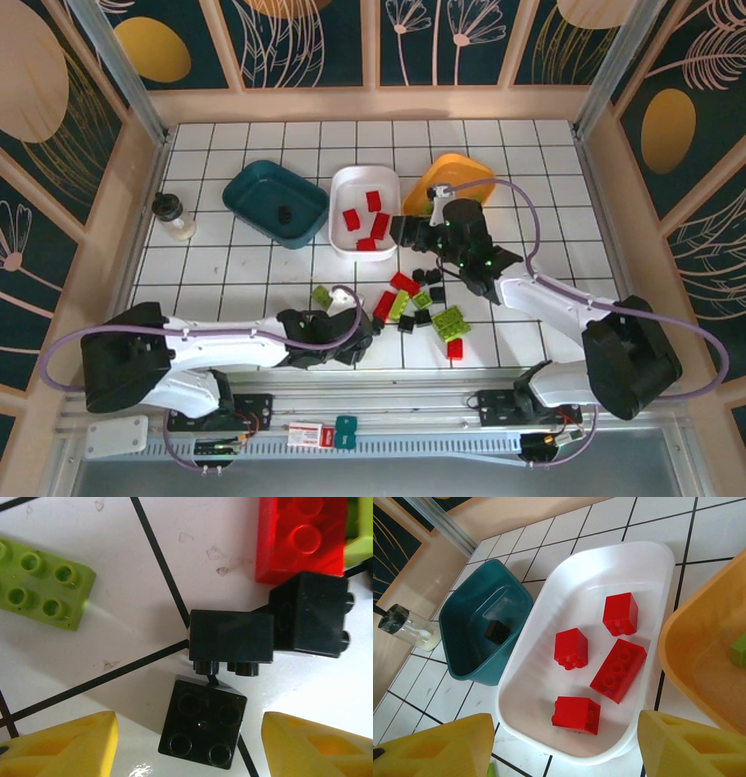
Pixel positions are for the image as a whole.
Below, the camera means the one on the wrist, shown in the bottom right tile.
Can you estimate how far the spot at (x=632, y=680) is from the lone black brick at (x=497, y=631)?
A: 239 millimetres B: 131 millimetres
A

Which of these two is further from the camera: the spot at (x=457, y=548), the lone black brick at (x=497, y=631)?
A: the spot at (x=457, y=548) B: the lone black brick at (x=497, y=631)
A

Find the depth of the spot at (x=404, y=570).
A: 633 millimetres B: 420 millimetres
A

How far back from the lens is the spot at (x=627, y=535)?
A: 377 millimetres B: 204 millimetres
A

